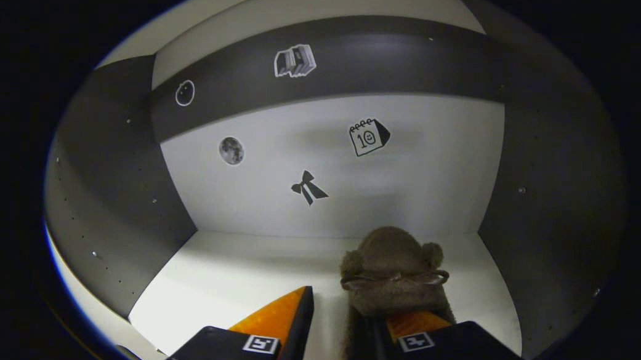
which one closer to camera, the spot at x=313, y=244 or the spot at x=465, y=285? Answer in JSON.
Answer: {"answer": "spot at x=465, y=285"}
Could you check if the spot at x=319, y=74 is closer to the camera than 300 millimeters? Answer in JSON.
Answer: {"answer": true}
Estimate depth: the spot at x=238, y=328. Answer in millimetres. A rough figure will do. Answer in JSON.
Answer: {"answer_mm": 69}
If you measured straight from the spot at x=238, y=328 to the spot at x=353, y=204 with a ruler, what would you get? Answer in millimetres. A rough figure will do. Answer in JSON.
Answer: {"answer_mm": 200}
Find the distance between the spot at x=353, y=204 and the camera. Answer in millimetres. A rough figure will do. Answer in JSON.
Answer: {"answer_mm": 241}
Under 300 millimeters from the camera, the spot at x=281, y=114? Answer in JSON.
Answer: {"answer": true}
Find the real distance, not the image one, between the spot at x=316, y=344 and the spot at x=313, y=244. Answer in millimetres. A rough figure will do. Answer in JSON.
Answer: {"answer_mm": 158}
